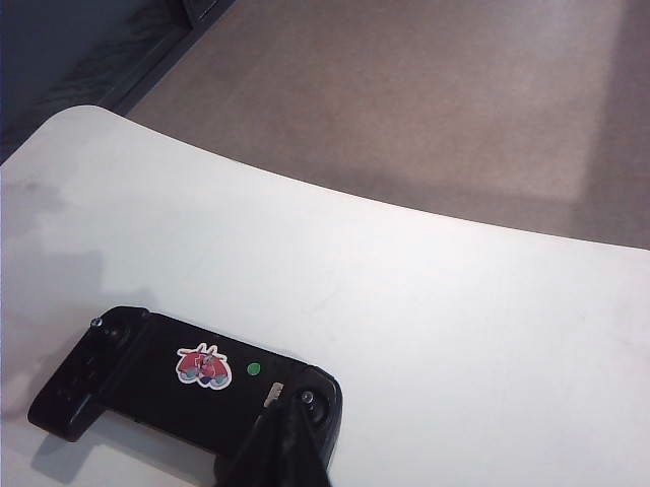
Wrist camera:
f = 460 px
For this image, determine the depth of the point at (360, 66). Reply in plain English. About 68.6 inches from the camera.
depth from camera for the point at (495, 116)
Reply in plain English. 60.0 inches or so.
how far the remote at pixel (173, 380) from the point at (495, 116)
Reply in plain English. approx 56.9 inches
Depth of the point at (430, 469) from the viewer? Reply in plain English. Approximately 12.9 inches.
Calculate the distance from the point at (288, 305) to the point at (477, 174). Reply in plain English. 44.8 inches
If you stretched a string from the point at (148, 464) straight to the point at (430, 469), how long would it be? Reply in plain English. Around 8.2 inches, point to point.
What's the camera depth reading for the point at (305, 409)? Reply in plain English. That's 12.3 inches.
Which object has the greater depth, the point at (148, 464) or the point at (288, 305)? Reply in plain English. Looks like the point at (288, 305).
